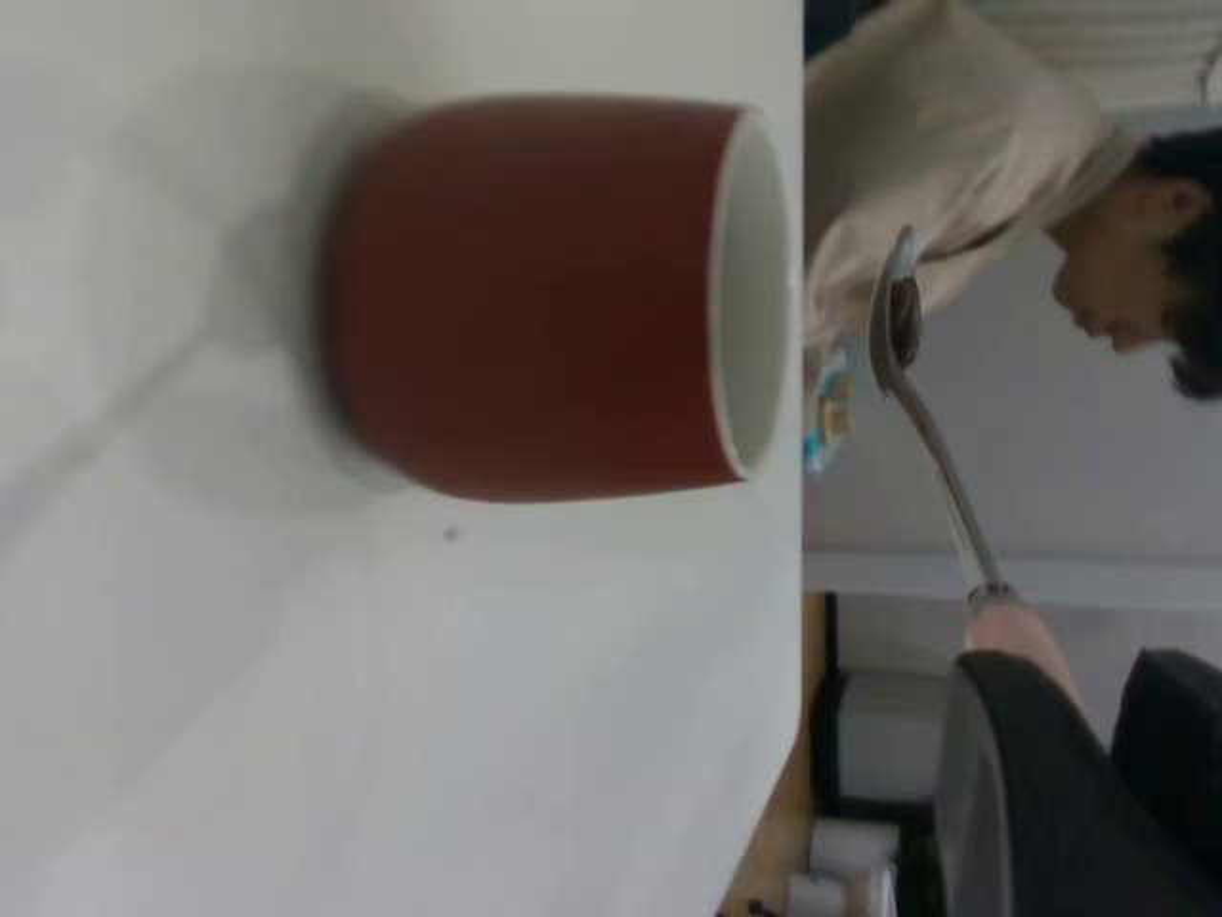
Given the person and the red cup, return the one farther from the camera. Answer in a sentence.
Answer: The person is further away.
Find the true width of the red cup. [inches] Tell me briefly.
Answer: Something like 4.5 inches.
